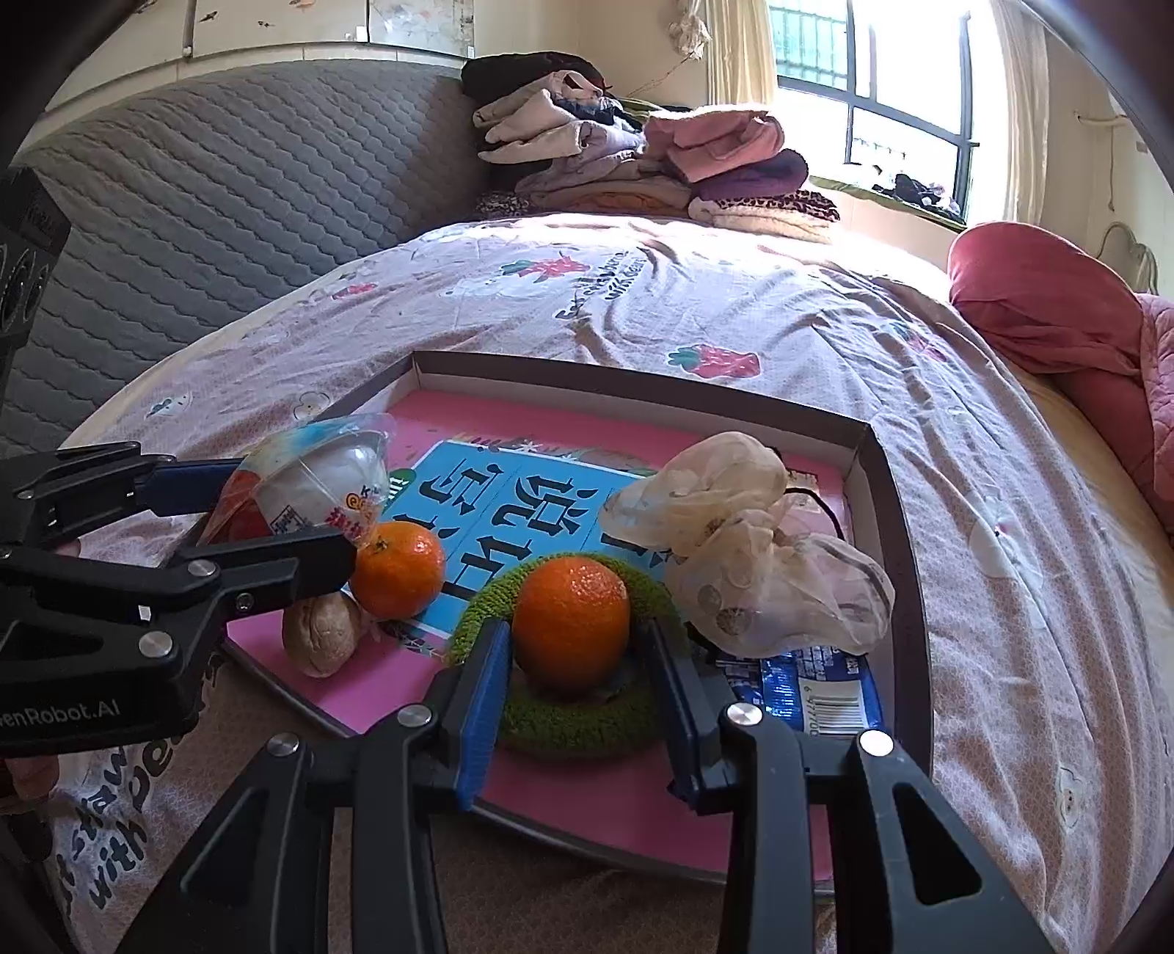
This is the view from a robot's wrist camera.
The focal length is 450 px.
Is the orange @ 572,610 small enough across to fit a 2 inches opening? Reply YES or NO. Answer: YES
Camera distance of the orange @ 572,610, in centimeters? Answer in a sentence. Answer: Looking through the camera, the orange @ 572,610 is about 12 centimeters away.
